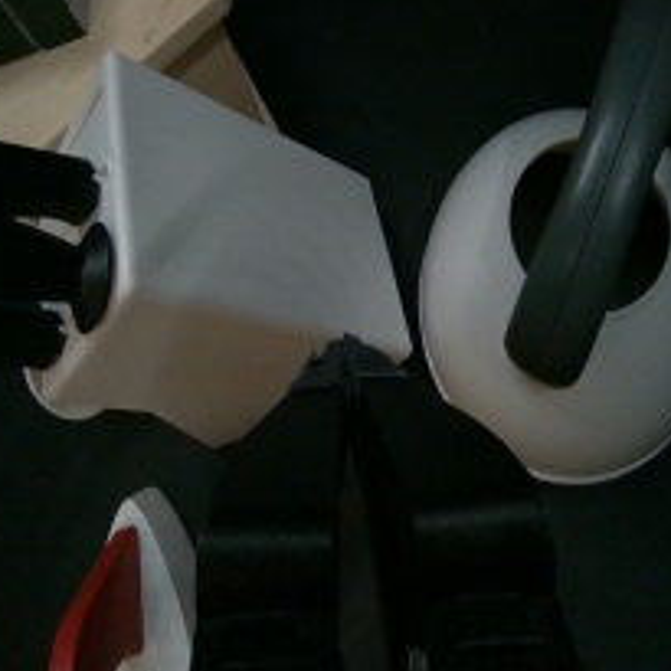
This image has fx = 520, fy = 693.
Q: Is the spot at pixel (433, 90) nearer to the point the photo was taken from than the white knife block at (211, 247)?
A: No.
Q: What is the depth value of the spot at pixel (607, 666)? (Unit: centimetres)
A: 19.1 cm, roughly.
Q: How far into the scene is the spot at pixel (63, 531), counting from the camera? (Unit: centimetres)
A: Around 25.2 cm.
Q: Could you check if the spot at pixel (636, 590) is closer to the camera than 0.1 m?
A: No.
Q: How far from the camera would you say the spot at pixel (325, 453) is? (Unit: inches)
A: 3.5 in from the camera.
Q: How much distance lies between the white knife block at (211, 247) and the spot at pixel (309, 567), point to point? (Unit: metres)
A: About 0.093 m apart.
